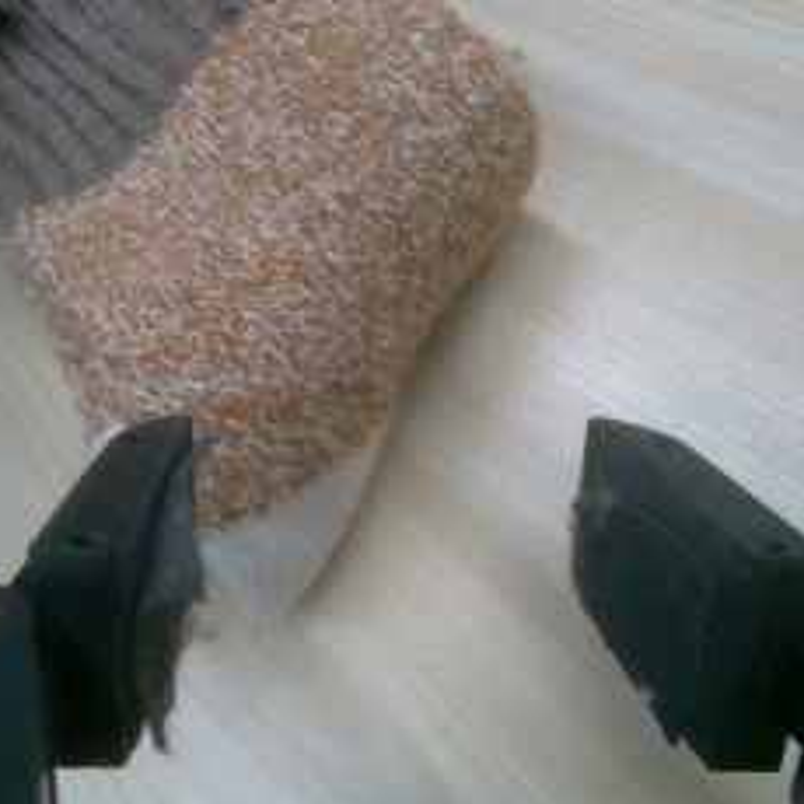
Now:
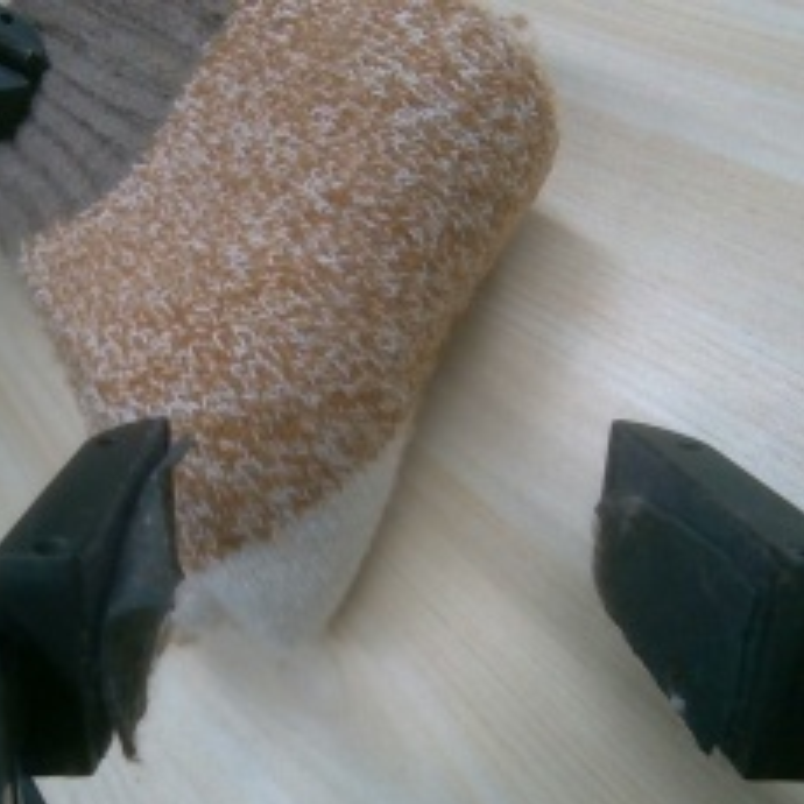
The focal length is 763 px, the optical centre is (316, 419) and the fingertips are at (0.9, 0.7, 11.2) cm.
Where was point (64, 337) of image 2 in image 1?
[69, 311]
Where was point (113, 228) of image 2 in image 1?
[119, 210]
